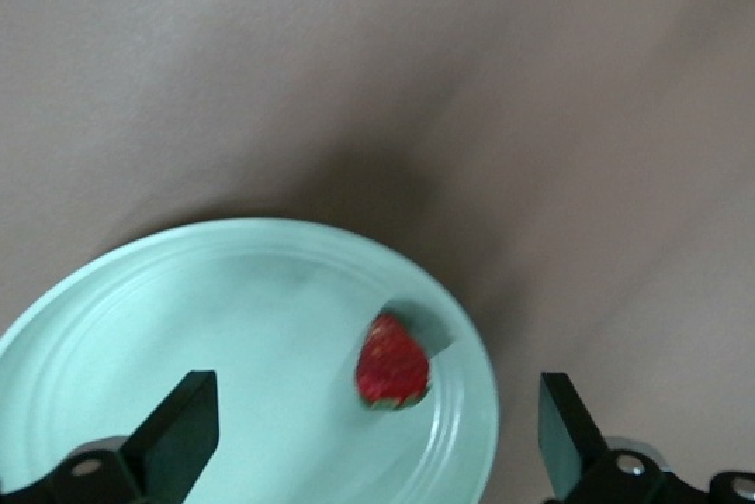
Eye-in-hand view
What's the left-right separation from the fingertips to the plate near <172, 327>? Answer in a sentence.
The left-right offset of the plate near <172, 327> with respect to the end effector is 0.084 m left.
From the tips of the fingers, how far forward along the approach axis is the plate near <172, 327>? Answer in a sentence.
The forward distance from the fingertips along the approach axis to the plate near <172, 327> is 0.047 m.
